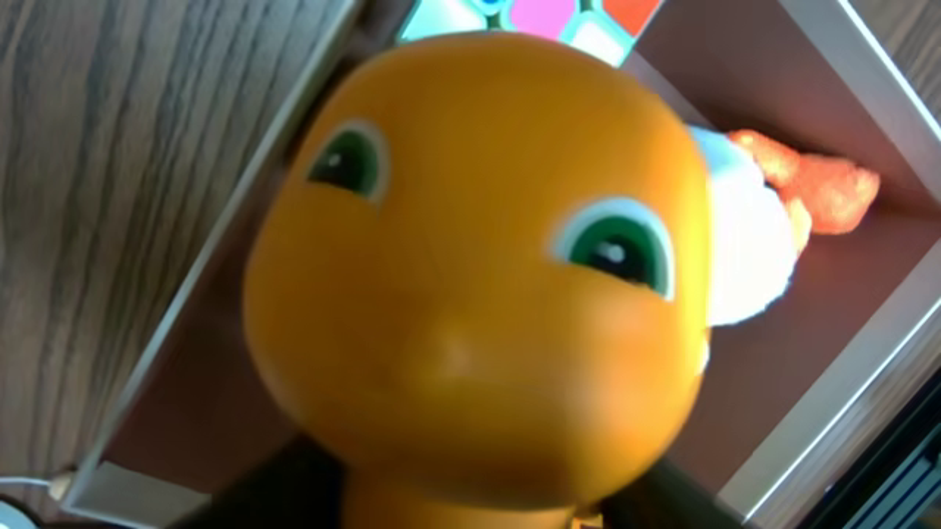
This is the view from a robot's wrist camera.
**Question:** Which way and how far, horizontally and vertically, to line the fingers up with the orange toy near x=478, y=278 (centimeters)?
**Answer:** right by 0 centimetres; up by 4 centimetres

